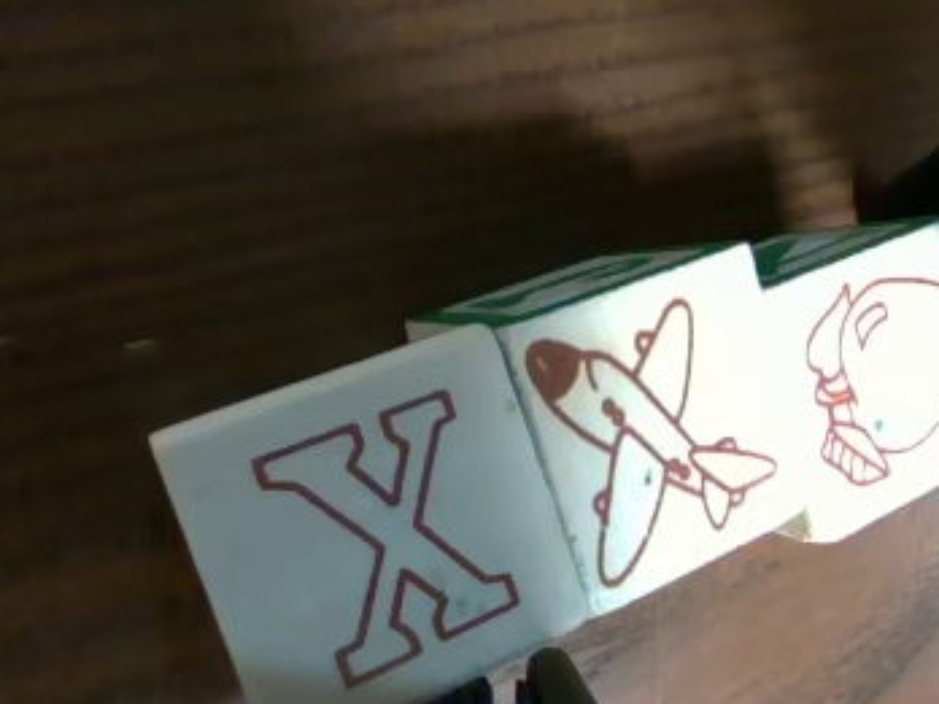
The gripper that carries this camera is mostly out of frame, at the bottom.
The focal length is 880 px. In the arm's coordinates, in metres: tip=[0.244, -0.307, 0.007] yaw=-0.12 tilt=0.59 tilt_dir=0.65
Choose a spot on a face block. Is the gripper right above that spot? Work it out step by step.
Face block: pixel (883, 370)
Going straight down, the gripper lands at: (437, 643)
Error right in the image ≈ 0.041 m
Error up in the image ≈ 0.035 m
Image right, in the arm's axes = (cos(yaw), sin(yaw)) = (cos(-0.12), sin(-0.12)) = (0.993, -0.120)
Image up, in the arm's axes = (-sin(yaw), cos(yaw)) = (0.120, 0.993)
Move = error right × image right + error up × image up = 0.041 × (0.993, -0.120) + 0.035 × (0.120, 0.993) = (0.045, 0.030) m
Goal = tip + move = (0.244, -0.307) + (0.045, 0.030) = (0.289, -0.277) m
Length of the move = √(0.045² + 0.030²) = 0.054 m
Lined up (within 0.02 m)? 0.054 ≥ 0.02, so no
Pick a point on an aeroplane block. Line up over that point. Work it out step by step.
Aeroplane block: pixel (640, 438)
Going straight down, the gripper lands at: (437, 643)
Error right in the image ≈ 0.009 m
Error up in the image ≈ 0.028 m
Image right, in the arm's axes = (cos(yaw), sin(yaw)) = (cos(-0.12), sin(-0.12)) = (0.993, -0.120)
Image up, in the arm's axes = (-sin(yaw), cos(yaw)) = (0.120, 0.993)
Move = error right × image right + error up × image up = 0.009 × (0.993, -0.120) + 0.028 × (0.120, 0.993) = (0.012, 0.027) m
Goal = tip + move = (0.244, -0.307) + (0.012, 0.027) = (0.256, -0.280) m
Length of the move = √(0.012² + 0.027²) = 0.030 m
Lined up to begin with (within 0.02 m)? 0.030 ≥ 0.02, so no
